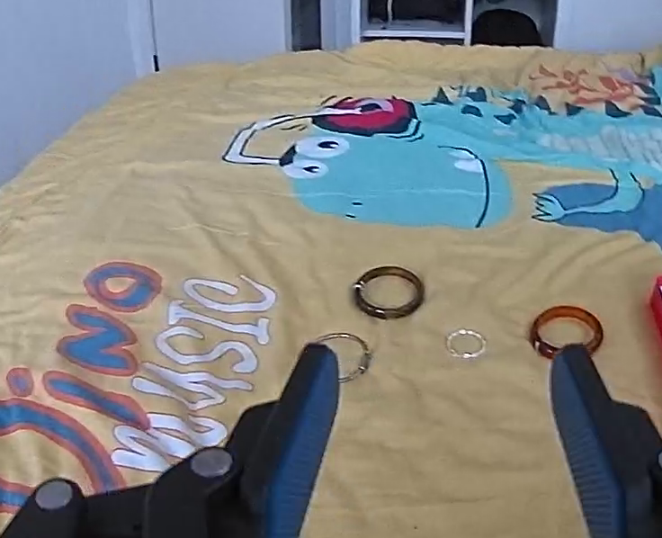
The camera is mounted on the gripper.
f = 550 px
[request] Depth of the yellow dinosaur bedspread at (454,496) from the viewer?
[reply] 39.9 centimeters
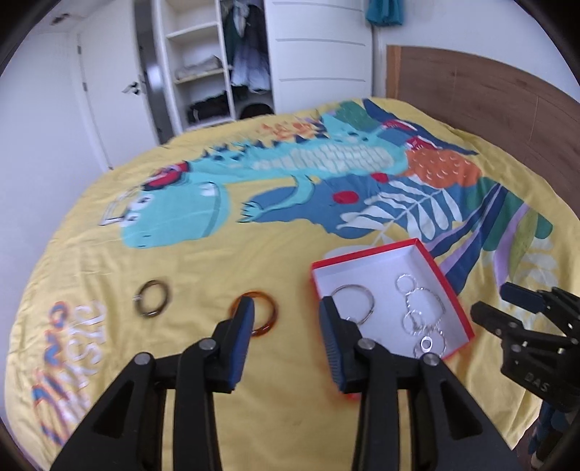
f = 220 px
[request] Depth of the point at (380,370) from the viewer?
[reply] 6.1 centimeters
